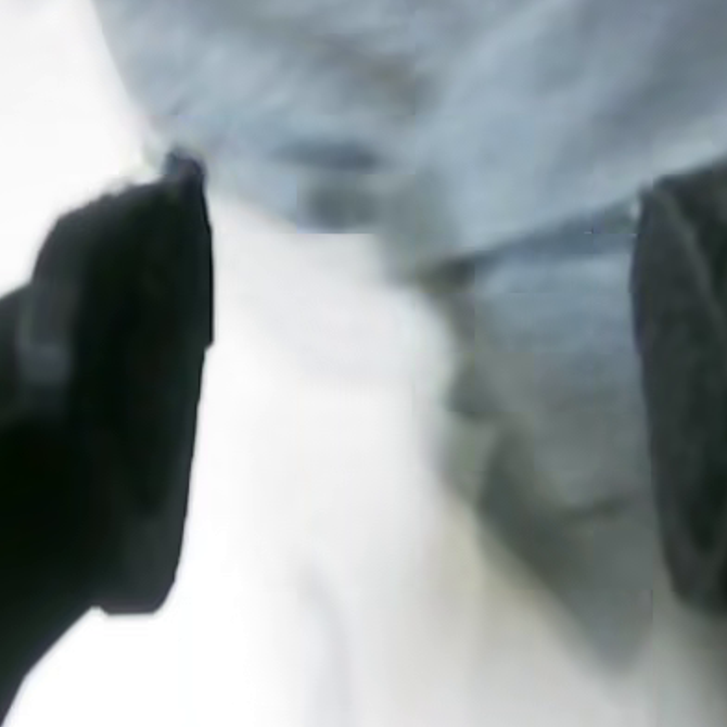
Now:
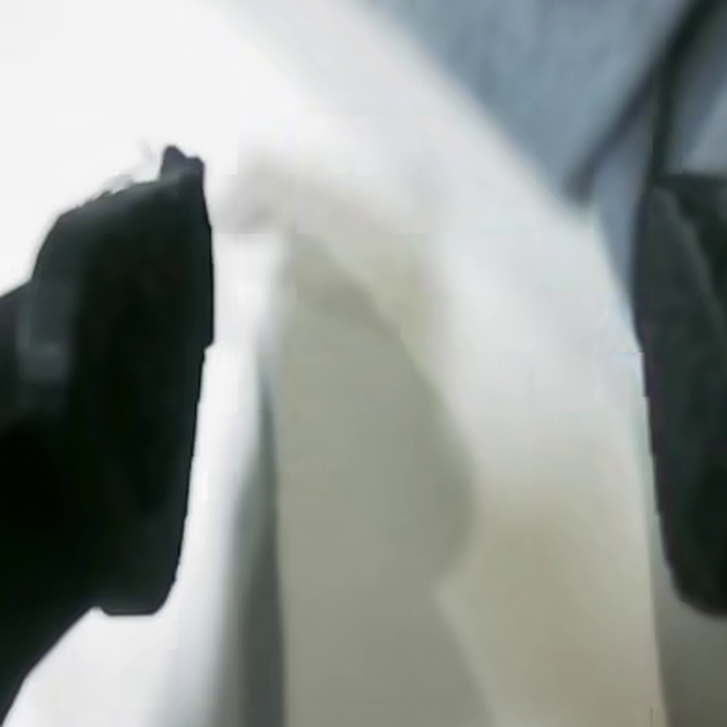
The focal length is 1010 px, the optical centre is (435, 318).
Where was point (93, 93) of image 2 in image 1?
[366, 637]
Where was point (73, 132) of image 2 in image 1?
[350, 670]
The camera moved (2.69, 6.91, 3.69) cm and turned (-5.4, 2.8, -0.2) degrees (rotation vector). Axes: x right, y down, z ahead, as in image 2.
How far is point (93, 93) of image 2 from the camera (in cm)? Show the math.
Same point in image 1: (366, 637)
Lens distortion: small
With the camera's turn undone = (366, 637) rotated by (5.4, -2.8, 0.2) degrees = (318, 536)
Shift in y = 536 - 93 = 443 px
Pixels from centre = 536 - 318 = 218 px
Depth = (focal length * move down - pixels from centre * move ahead) / shift = (1010 * 6.91 - 218 * 3.69) / 443 = (6979.1 - 804.42) / 443 = 6174.68 / 443 = 13.9 cm
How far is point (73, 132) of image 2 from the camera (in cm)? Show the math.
Same point in image 1: (350, 670)
Lens distortion: small
With the camera's turn undone = (350, 670) rotated by (5.4, -2.8, 0.2) degrees = (302, 567)
Shift in y = 567 - 132 = 435 px
Pixels from centre = 567 - 318 = 249 px
Depth = (focal length * move down - pixels from centre * move ahead) / shift = (1010 * 6.91 - 249 * 3.69) / 435 = (6979.1 - 918.81) / 435 = 6060.29 / 435 = 13.9 cm
